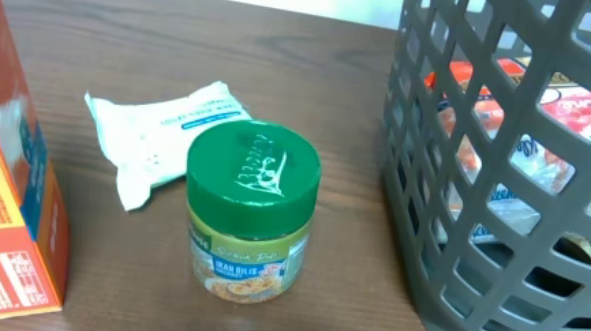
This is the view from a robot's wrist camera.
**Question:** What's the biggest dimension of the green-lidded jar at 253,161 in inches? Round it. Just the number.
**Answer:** 4

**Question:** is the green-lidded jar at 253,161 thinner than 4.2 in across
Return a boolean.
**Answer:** true

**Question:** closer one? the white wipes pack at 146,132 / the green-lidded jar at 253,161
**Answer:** green-lidded jar

